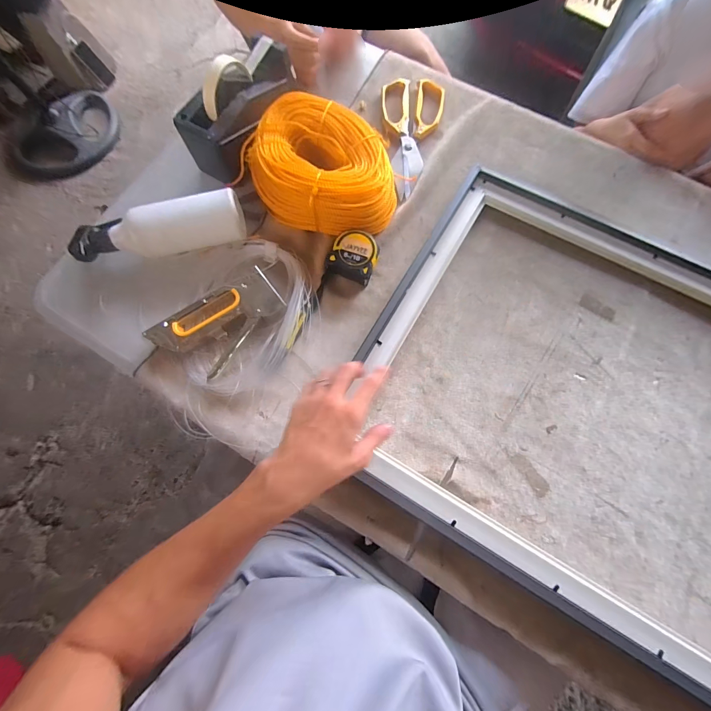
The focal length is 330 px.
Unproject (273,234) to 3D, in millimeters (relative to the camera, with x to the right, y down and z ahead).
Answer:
(-127, -187, 510)

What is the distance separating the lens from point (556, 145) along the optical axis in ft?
1.774

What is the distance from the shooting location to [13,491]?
1.177 m

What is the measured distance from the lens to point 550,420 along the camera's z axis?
16.73 inches

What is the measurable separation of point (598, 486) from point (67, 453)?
156.7 cm

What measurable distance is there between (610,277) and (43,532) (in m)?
1.750

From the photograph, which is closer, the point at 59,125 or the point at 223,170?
the point at 223,170

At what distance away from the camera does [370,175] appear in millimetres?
444

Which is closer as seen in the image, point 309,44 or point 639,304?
point 639,304

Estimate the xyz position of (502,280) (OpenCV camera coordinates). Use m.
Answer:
(0.214, -0.109, 0.482)

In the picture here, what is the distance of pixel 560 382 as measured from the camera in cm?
43.9

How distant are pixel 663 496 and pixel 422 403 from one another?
12.04 inches

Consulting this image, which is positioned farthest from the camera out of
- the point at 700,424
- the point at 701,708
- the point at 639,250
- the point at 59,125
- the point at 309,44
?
the point at 59,125

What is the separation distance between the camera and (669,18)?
0.582m

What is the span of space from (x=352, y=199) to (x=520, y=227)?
0.873ft

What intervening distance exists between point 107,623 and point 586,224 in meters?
0.697

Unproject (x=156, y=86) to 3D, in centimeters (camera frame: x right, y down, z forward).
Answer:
(-98.1, -132.7, 162.3)

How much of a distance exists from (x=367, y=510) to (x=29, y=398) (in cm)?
150.7

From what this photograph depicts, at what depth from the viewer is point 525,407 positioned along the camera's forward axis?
43.1 centimetres

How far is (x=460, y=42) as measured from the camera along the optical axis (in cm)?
164.4

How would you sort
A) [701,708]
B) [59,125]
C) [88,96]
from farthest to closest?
1. [88,96]
2. [59,125]
3. [701,708]

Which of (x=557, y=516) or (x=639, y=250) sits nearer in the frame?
(x=557, y=516)

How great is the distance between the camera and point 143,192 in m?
0.533
